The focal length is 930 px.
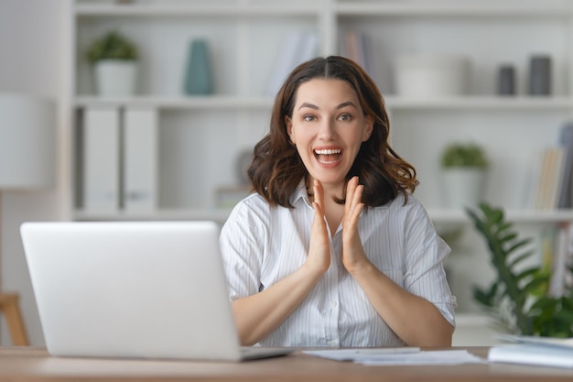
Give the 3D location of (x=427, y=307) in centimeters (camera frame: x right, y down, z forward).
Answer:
(29, 24, 196)

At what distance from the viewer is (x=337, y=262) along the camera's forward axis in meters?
2.05

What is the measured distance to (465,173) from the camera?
159 inches

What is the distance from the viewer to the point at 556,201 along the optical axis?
4086 mm

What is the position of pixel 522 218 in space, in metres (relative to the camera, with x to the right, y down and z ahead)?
(1.02, 0.12, 4.05)

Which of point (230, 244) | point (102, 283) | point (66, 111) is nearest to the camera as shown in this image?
point (102, 283)

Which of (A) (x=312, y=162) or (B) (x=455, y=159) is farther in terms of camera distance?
(B) (x=455, y=159)

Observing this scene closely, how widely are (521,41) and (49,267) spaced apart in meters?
3.25

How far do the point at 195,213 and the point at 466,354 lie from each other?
8.64ft

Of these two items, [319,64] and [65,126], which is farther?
[65,126]

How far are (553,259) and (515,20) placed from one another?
1.09 m

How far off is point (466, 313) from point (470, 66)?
3.66 feet

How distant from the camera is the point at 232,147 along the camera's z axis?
13.7 feet

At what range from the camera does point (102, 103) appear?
4.00 meters

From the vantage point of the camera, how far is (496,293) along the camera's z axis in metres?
3.68

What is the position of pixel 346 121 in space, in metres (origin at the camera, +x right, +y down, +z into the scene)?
(0.13, -0.16, 2.08)

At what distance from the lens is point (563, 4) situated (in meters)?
4.23

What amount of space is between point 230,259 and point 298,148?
29 cm

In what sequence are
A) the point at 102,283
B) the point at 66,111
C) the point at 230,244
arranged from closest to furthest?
the point at 102,283 → the point at 230,244 → the point at 66,111

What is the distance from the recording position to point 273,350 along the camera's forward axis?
1515mm

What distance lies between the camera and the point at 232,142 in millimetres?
4172

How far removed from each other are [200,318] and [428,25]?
3.10 m
